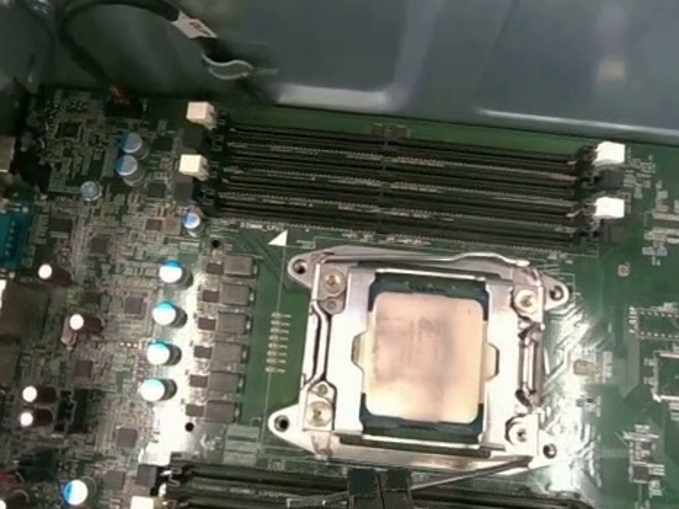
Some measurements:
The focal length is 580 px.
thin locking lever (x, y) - [476, 476]
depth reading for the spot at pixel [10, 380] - 19.9 cm
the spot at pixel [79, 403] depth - 19.8 cm
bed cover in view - no
